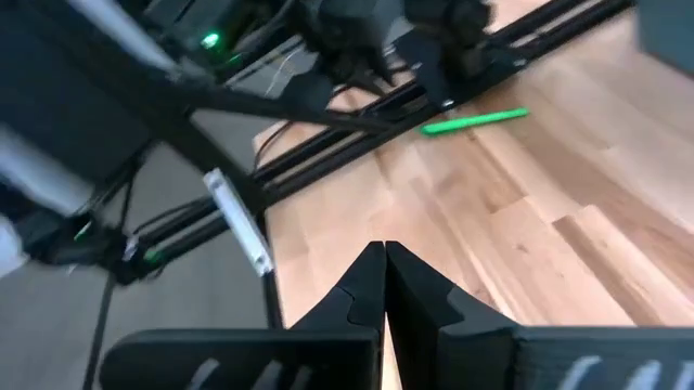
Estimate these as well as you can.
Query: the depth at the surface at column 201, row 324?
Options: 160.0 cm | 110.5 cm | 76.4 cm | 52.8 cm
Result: 160.0 cm
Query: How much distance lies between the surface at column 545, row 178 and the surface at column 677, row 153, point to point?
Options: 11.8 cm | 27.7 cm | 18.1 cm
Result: 11.8 cm
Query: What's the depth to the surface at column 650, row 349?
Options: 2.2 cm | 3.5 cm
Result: 3.5 cm
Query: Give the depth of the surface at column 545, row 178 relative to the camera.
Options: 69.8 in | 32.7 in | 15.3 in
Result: 15.3 in
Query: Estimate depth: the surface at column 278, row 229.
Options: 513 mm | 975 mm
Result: 513 mm
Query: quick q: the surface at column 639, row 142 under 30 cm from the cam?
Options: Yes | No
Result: No
